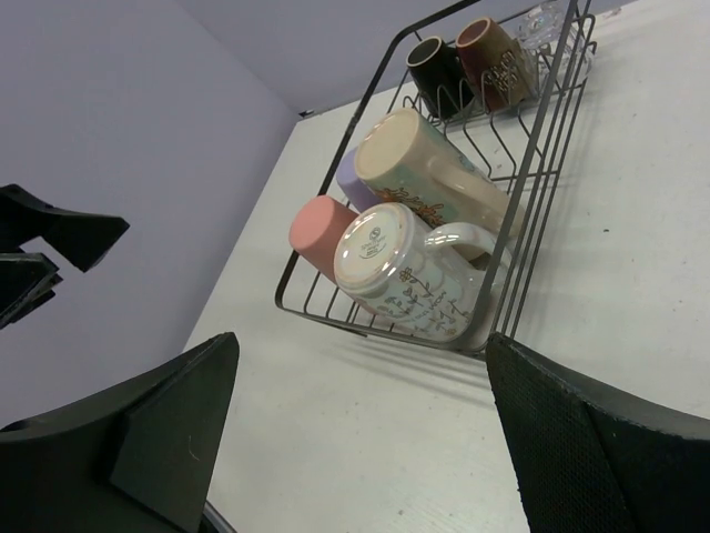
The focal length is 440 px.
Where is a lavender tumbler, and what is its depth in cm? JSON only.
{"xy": [361, 197], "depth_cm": 45.4}
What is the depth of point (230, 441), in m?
0.598
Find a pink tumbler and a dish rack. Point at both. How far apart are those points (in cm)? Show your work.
Pink tumbler: at (318, 227), depth: about 40.1 cm
Dish rack: at (538, 124), depth: about 34.7 cm
Offset across the image: about 19.7 cm
Depth offset = 40.1 - 34.7 = 5.4 cm
Distance = sqrt(offset across the image^2 + depth offset^2) = sqrt(19.7^2 + 5.4^2) = 20.4 cm
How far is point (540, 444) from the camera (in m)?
0.100
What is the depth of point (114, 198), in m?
0.771
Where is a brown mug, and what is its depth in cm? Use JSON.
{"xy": [492, 56], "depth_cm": 45.8}
